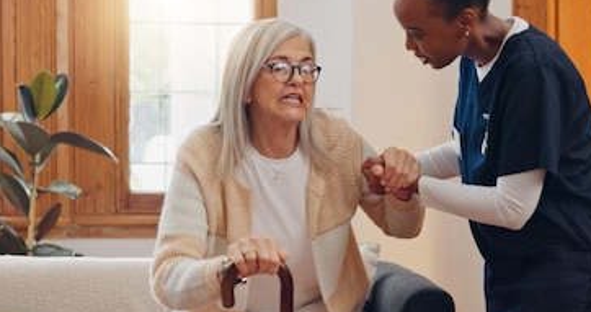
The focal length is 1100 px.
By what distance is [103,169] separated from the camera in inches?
177

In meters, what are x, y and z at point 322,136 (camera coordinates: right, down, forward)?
(0.06, -0.05, 2.57)

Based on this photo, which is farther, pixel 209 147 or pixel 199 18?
pixel 199 18

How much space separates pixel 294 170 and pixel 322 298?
30 centimetres

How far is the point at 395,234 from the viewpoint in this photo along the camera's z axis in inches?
101

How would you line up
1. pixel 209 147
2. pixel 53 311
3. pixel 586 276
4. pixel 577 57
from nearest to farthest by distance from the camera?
pixel 586 276 → pixel 209 147 → pixel 53 311 → pixel 577 57

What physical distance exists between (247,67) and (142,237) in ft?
7.16

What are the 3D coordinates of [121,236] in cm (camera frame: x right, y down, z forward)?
(-70, 32, 449)

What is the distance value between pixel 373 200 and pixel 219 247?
385mm

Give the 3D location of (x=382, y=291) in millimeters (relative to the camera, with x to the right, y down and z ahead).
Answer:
(221, 343, 2780)

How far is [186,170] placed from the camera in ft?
7.96

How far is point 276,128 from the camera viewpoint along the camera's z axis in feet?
8.21

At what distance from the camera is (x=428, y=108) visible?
3902 mm

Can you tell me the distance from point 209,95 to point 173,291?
2426mm

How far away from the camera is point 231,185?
2.43m

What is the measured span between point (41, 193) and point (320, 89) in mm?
1147

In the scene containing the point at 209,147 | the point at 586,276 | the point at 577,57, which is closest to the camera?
the point at 586,276

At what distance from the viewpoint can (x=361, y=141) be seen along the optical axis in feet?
8.62

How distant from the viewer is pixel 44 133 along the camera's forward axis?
401 cm

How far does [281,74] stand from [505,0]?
179 cm

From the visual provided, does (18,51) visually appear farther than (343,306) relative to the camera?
Yes

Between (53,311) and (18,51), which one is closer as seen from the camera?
(53,311)

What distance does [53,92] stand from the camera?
4.08 meters
